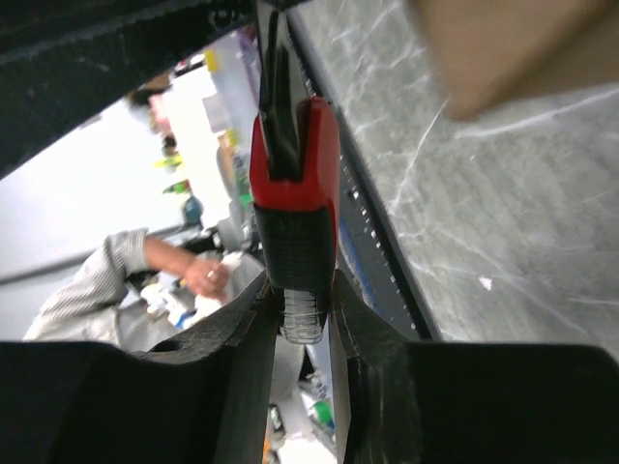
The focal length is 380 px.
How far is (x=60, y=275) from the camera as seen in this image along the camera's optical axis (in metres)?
2.386

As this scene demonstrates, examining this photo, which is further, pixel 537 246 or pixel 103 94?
pixel 537 246

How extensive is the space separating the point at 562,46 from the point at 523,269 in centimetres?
9.7

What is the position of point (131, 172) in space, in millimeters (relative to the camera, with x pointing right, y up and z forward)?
(-1295, 402, 2633)

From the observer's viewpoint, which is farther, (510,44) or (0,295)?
(0,295)

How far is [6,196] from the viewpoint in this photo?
246.5 cm

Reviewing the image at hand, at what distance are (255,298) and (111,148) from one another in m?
2.981

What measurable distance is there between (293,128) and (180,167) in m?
2.816

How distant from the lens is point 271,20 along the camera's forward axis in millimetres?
58

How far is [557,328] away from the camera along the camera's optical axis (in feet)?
0.561

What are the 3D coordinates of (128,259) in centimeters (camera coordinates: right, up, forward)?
(-49.7, -7.7, 99.6)

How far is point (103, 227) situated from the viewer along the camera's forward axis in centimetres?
250.5

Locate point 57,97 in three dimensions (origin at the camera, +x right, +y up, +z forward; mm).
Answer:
(-42, 22, 62)

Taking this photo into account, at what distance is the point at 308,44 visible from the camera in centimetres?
34.5

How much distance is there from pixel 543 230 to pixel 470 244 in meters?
0.051

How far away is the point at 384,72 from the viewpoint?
0.242 meters

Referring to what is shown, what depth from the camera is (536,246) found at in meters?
0.169

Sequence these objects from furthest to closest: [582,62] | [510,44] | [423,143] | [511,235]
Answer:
[423,143], [511,235], [510,44], [582,62]

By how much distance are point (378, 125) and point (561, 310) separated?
0.164 m

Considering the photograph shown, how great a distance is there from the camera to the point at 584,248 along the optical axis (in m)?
0.147

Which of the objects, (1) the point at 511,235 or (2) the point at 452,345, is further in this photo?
(1) the point at 511,235

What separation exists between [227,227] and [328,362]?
598 mm

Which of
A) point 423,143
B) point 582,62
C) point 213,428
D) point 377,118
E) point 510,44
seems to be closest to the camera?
point 213,428
